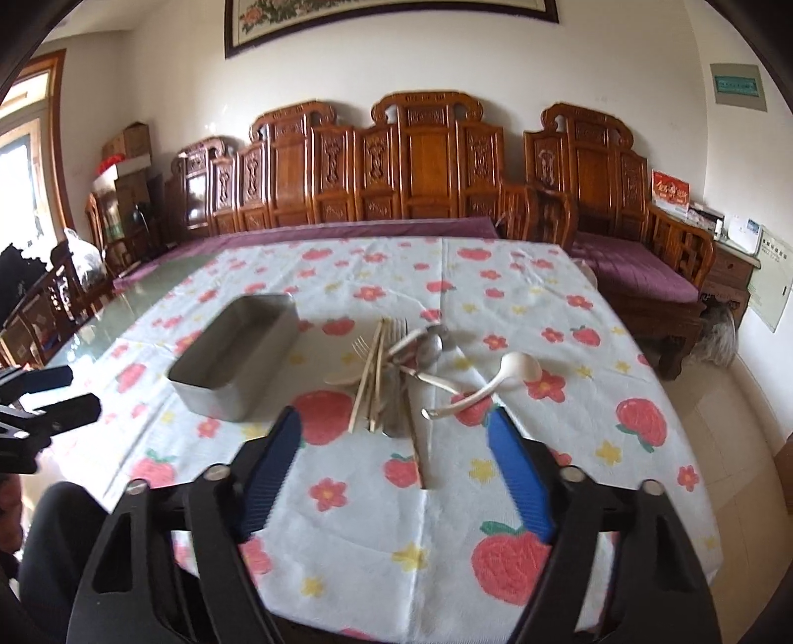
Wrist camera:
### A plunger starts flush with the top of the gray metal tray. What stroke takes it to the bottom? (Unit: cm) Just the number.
5.2

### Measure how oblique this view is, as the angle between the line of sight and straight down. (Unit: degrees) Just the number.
56

